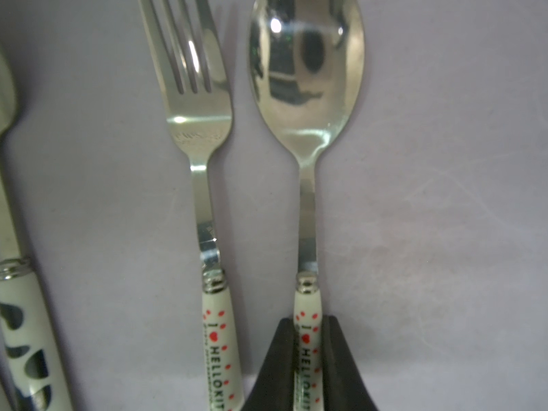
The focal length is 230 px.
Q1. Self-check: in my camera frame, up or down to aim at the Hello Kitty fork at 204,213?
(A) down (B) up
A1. (B)

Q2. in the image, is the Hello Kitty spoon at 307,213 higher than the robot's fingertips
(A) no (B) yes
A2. (B)

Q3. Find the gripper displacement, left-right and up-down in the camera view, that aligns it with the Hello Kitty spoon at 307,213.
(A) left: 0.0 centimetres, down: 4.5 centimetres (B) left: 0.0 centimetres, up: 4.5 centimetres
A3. (B)

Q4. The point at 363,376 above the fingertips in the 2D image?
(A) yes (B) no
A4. (B)

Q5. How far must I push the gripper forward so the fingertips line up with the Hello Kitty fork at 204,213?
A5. 1.3 centimetres

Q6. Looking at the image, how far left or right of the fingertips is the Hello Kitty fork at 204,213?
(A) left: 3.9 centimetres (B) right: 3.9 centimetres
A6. (A)

